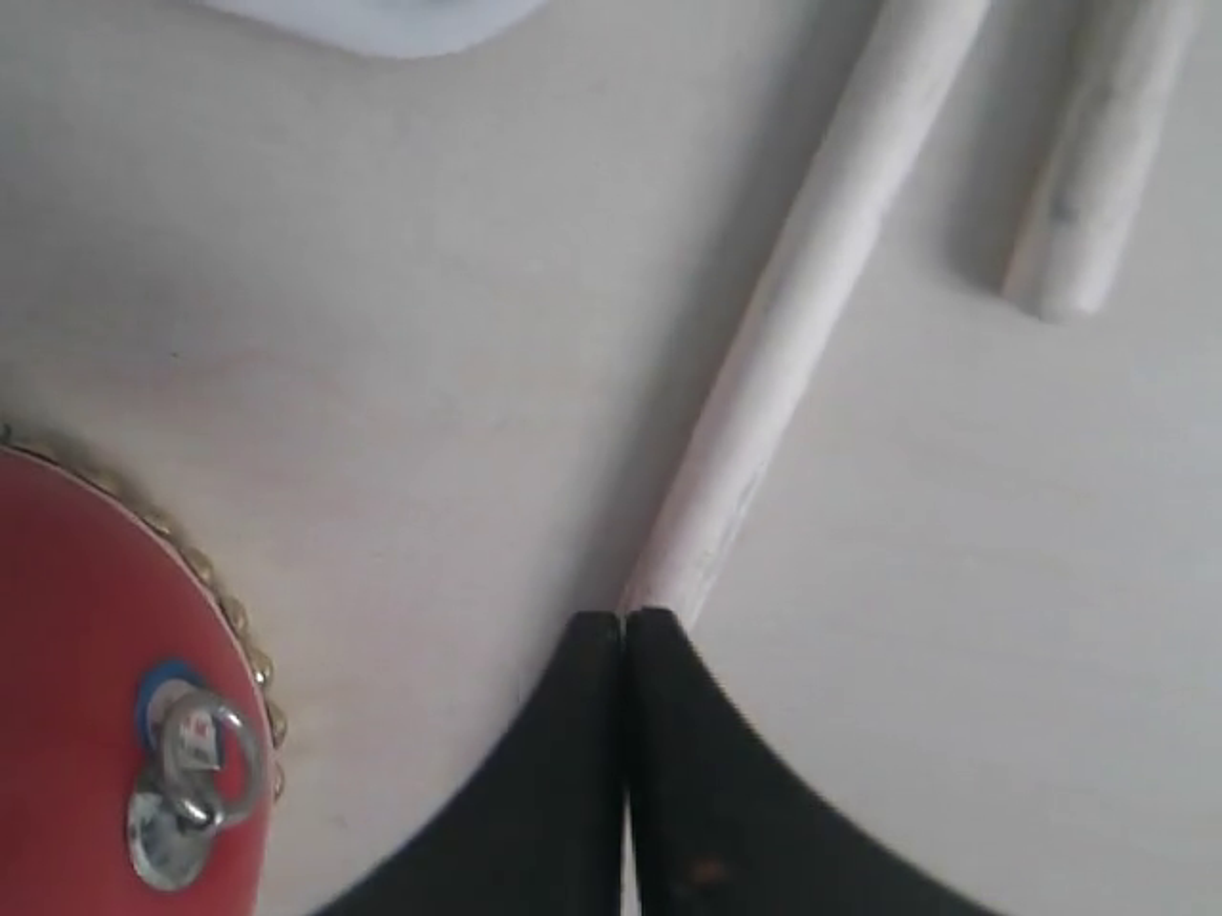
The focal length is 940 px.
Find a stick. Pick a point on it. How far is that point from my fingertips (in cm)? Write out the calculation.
Where the fingertips would meet: at (620, 685), depth ≈ 12.0 cm
Stick: at (919, 46), depth ≈ 14.8 cm
Forward = object depth − fingertip depth = 14.8 − 12.0 = 2.8 cm
Right of the fingertips ≈ 4.7 cm
Down from the fingertips ≈ -9.2 cm
Straight-line distance = √(forward² + right² + down²) = √(2.8² + 4.7² + (-9.2)²) = 10.7 cm
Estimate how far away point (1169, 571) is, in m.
0.169
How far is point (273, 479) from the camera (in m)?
0.183
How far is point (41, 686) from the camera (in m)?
0.130
